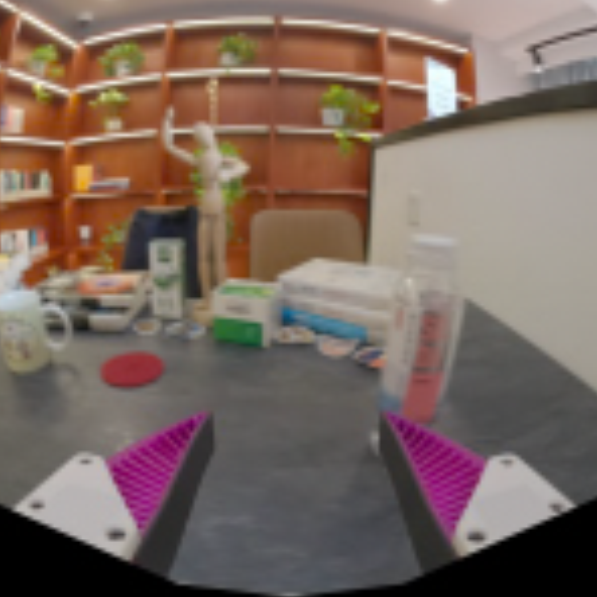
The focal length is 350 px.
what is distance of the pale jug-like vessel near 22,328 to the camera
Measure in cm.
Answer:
32.6 cm
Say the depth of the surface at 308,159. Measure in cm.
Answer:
232.5 cm
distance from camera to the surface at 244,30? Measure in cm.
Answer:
191.0 cm
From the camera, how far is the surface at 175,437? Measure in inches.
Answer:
4.5 in
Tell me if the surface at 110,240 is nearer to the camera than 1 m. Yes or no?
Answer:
No
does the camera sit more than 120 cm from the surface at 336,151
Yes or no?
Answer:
Yes
